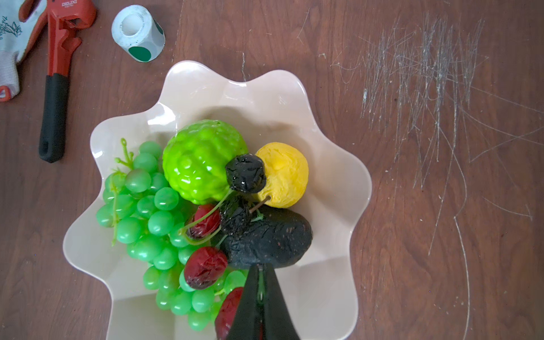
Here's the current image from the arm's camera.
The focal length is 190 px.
1. How far does the dark cherries near (245, 173) lie from the point of view of this shot? No need to be exact.
0.13 meters
2. Depth of the fruit bowl near (206, 88) from the viewer? No need to be exact.
0.18 meters
3. Can you tell how far the point at (344, 103) is from the camera? No need to be exact.
0.22 meters
4. Give me the direct distance from the dark cherries near (245, 173) to the point at (344, 103). No need to be exact.
0.15 meters
5. Let me know whether the small yellow lemon near (282, 173) is farther from the camera than 0.23 meters. Write 1 for yes and 0 for no.
0
6. If I'm looking through this camera, how far away is the bumpy lime-green ball near (200, 159)? No need to be exact.
0.14 meters
7. the depth at the dark avocado near (271, 238)? No need to be exact.
0.15 meters
8. Please tell me the depth of the point at (133, 265) as seen from the camera. No need to be exact.
0.18 meters
